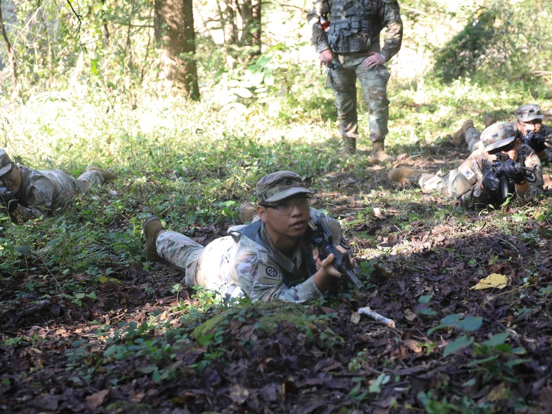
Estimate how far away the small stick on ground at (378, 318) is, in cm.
360.5
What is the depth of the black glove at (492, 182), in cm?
564.1
